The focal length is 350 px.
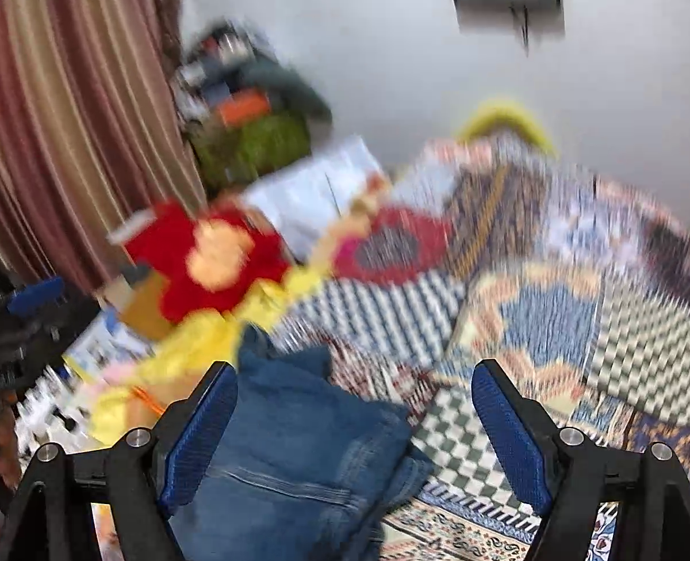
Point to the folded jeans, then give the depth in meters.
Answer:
(291, 489), 0.269 meters

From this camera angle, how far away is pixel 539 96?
1106mm

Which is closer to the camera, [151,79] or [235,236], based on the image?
[235,236]

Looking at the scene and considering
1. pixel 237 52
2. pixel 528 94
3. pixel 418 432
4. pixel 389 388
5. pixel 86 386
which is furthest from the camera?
pixel 237 52

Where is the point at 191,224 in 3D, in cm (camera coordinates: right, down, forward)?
(-34.8, -12.5, 73.7)

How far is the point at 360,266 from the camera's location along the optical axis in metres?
0.61

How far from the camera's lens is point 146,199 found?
153.6 cm

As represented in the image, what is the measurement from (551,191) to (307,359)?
1.791 ft

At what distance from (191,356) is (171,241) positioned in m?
0.34

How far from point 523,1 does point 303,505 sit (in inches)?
56.92

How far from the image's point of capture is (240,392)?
1.243ft

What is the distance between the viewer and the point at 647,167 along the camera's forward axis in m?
0.99

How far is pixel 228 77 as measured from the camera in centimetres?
134.9

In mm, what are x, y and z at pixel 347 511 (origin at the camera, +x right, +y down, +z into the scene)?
(1, 173, 224)

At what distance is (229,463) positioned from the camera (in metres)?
0.32

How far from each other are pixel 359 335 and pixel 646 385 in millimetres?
387

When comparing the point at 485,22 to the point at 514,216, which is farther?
the point at 485,22

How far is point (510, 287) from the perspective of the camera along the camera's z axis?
0.43 meters
